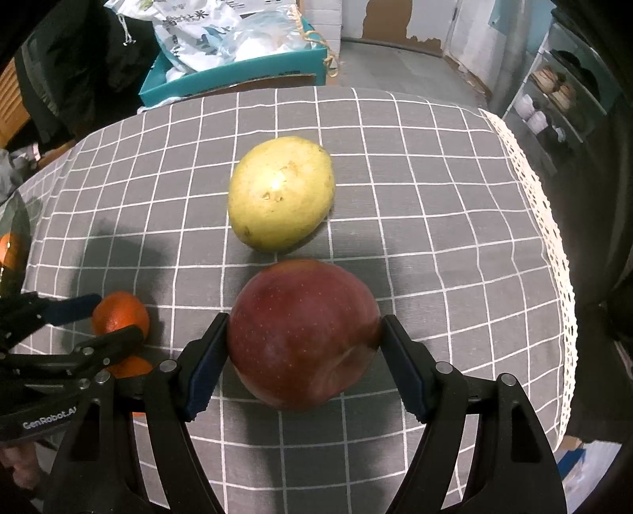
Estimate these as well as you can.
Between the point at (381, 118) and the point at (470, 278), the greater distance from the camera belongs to the point at (381, 118).
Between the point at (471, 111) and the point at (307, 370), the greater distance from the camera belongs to the point at (471, 111).
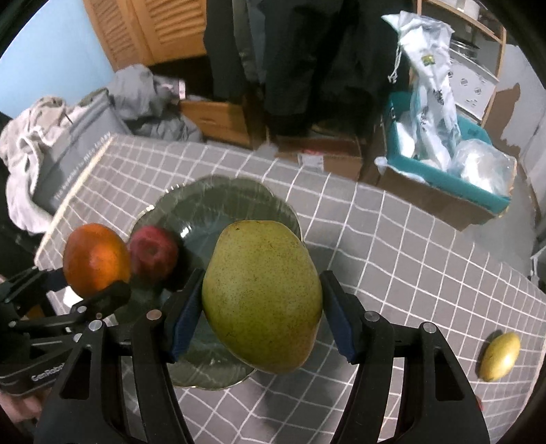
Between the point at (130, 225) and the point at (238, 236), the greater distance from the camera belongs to the point at (130, 225).
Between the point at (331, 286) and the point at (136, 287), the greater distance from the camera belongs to the point at (136, 287).
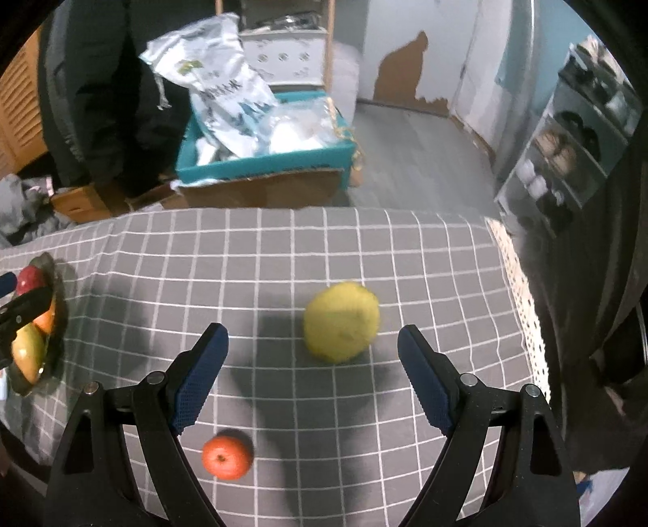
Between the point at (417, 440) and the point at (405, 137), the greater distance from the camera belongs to the point at (405, 137).
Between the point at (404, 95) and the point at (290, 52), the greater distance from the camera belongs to the point at (404, 95).
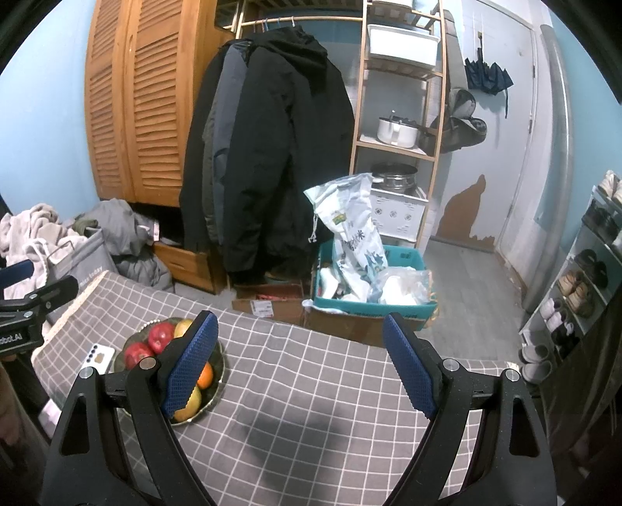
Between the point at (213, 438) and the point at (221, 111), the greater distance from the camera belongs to the point at (221, 111).
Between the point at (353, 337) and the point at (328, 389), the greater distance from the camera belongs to the point at (353, 337).
